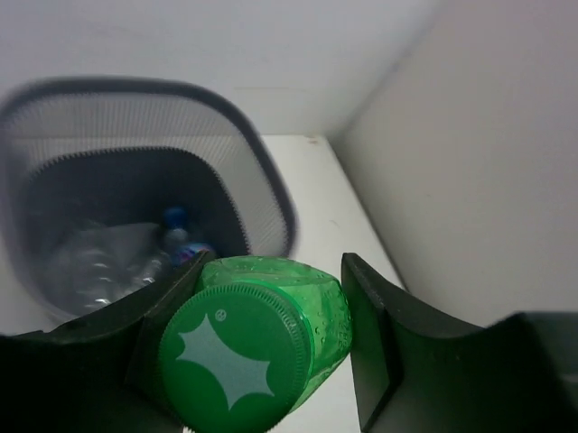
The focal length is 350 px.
whats the distance gripper tips -> the green bottle at 262,334
I need it in millimeters. Tell me briefly.
Approximately 76 millimeters.
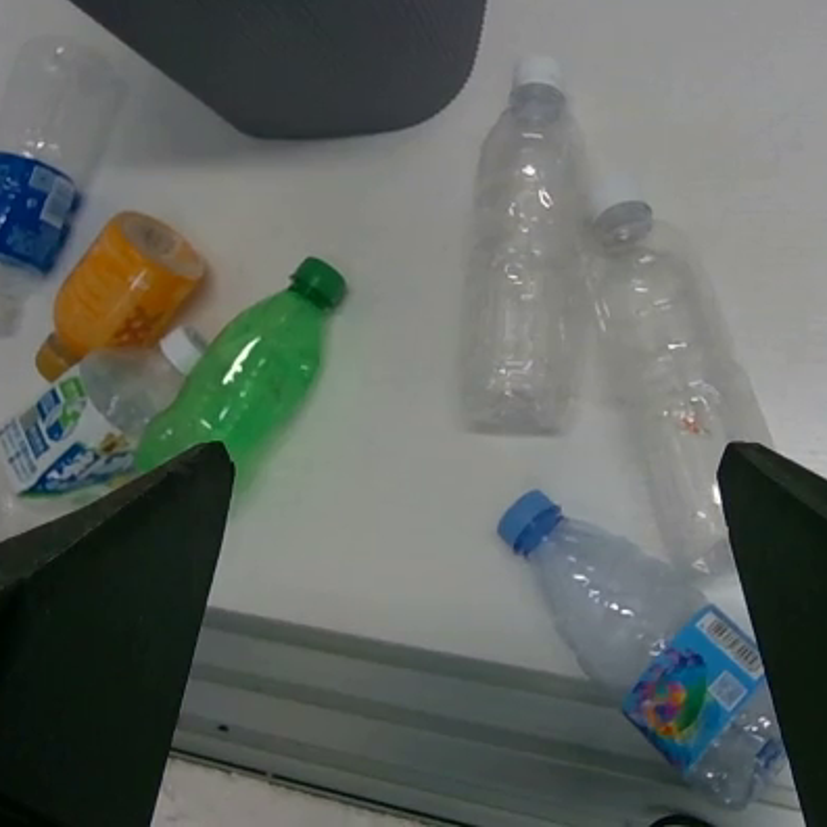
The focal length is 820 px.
whats the distance gripper tips -> the green bottle at 251,379
I need it in millimeters. Tell me briefly.
Approximately 336 millimeters.
